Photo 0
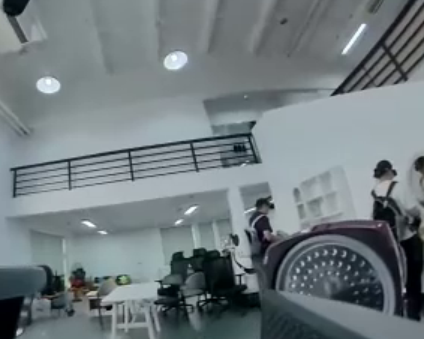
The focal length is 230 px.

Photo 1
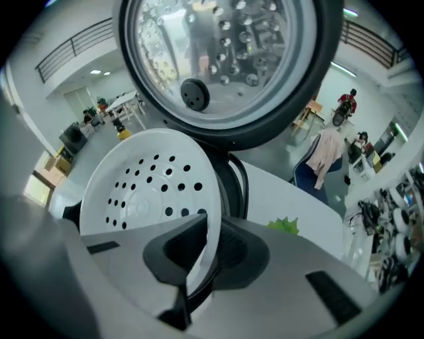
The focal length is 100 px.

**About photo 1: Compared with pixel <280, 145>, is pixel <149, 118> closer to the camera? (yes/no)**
no

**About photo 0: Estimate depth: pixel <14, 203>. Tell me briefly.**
Its depth is about 3.83 metres.

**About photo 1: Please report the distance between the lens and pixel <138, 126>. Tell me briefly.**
The camera is 2.07 metres from pixel <138, 126>.

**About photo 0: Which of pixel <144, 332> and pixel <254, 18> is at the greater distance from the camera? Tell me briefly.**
That's pixel <254, 18>.

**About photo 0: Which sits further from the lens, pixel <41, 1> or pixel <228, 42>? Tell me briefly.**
It would be pixel <228, 42>.

